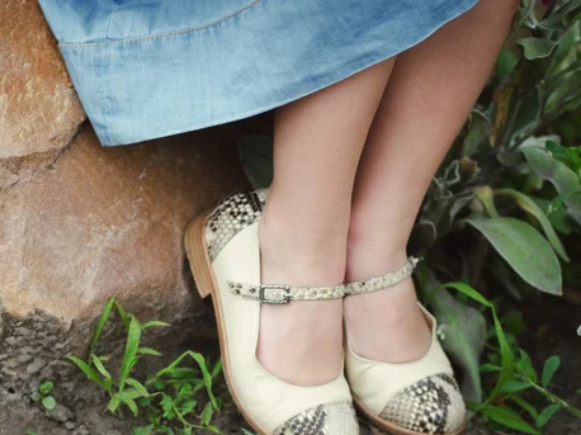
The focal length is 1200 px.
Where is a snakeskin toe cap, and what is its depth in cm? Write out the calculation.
Position in the image: (428, 406)
Endpoints: (381, 412), (463, 401)
Size in the image = √((463 − 381)² + (412 − 401)²) = 83 px
Physical size ≈ 6.5 cm
Distance from the camera = focal length × physical size / size in the image = 1200 × 6.5 / 83 = 94.0 cm
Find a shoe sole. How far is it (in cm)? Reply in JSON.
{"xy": [212, 288], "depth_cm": 97.9}
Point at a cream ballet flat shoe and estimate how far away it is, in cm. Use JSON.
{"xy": [237, 330], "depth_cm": 94.5}
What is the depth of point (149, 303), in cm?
98.3
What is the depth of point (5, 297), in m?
0.917
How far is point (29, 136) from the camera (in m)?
0.927
